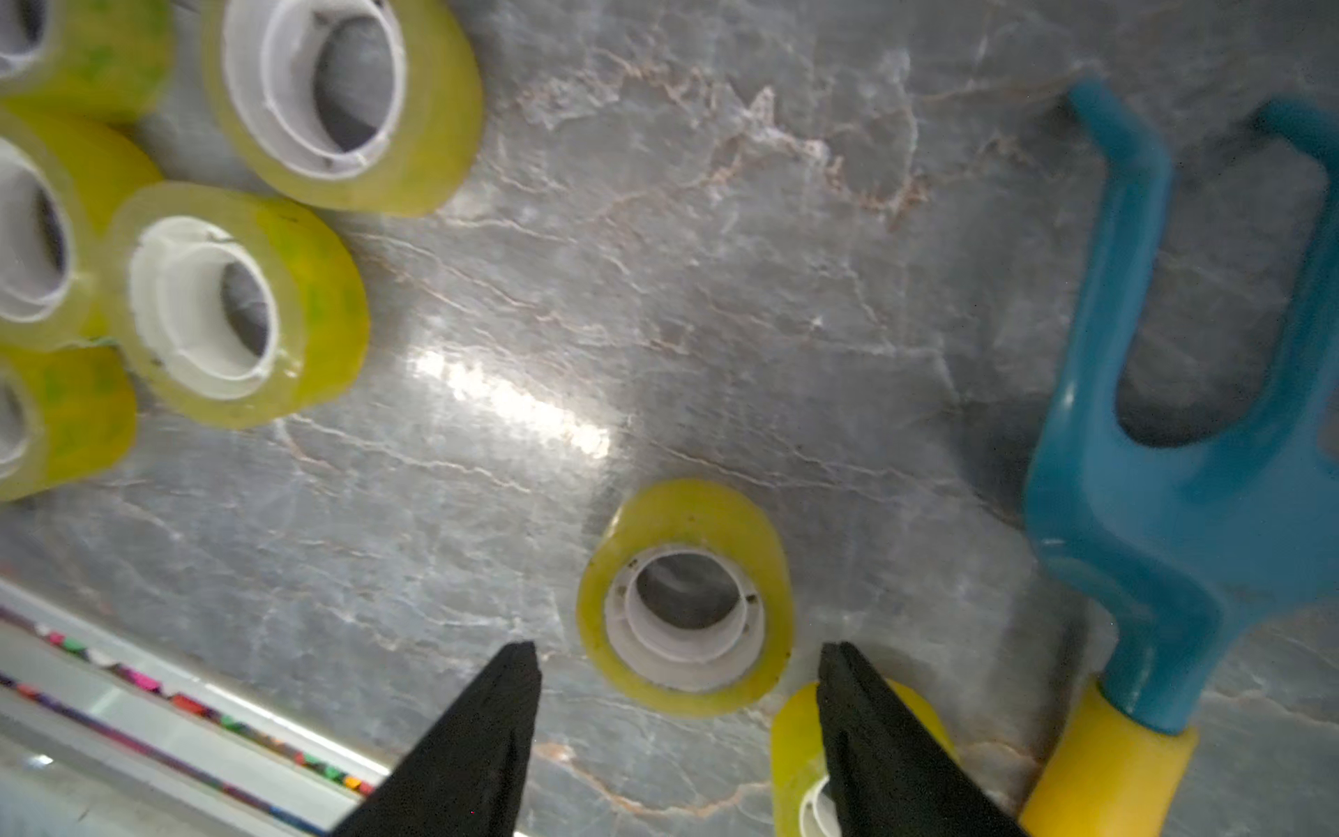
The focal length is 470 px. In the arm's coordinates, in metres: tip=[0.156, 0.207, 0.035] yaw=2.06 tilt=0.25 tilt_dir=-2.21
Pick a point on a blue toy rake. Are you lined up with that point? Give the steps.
Blue toy rake: pixel (1159, 506)
Spot straight below the gripper: (685, 592)
Error right in the picture: about 0.085 m
Error up in the picture: about 0.038 m
Picture right, in the arm's axes = (cos(yaw), sin(yaw)) = (cos(2.06), sin(2.06)) = (-0.470, 0.883)
Picture up, in the arm's axes = (-sin(yaw), cos(yaw)) = (-0.883, -0.470)
Move = error right * picture right + error up * picture up = 0.085 * (-0.470, 0.883) + 0.038 * (-0.883, -0.470) = (-0.074, 0.057) m
Target = tip + move = (0.156, 0.207) + (-0.074, 0.057) = (0.082, 0.264) m
Distance to move = sqrt((-0.074)^2 + 0.057^2) = 0.093 m
Lined up (within 0.02 m)? 0.093 >= 0.02, so no
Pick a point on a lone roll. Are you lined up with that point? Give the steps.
Lone roll: pixel (685, 595)
Spot straight below the gripper: (685, 592)
Error right in the picture: about 0.000 m
Error up in the picture: about -0.001 m
Picture right, in the arm's axes = (cos(yaw), sin(yaw)) = (cos(2.06), sin(2.06)) = (-0.470, 0.883)
Picture up, in the arm's axes = (-sin(yaw), cos(yaw)) = (-0.883, -0.470)
Move = error right * picture right + error up * picture up = 0.000 * (-0.470, 0.883) + (-0.001) * (-0.883, -0.470) = (0.001, 0.000) m
Target = tip + move = (0.156, 0.207) + (0.001, 0.000) = (0.157, 0.207) m
Distance to move = sqrt(0.001^2 + 0.000^2) = 0.001 m
Lined up (within 0.02 m)? 0.001 < 0.02, so yes
